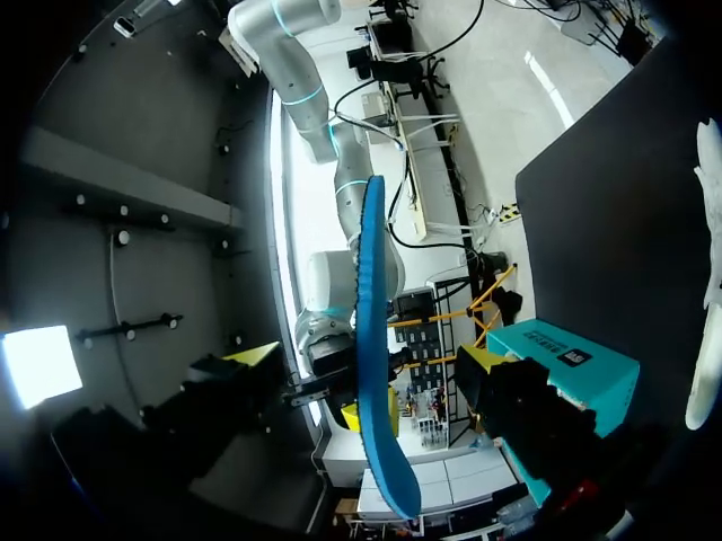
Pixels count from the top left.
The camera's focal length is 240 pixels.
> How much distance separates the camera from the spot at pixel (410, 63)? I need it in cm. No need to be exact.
Approximately 226 centimetres
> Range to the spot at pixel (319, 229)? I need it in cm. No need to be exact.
Approximately 321 centimetres
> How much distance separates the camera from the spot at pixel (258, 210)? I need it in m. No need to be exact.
Approximately 3.08 metres
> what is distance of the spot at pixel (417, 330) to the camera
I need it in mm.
Approximately 2646 millimetres
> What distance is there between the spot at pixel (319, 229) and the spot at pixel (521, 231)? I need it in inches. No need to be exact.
Approximately 98 inches
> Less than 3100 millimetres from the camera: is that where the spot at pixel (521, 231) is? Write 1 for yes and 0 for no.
1
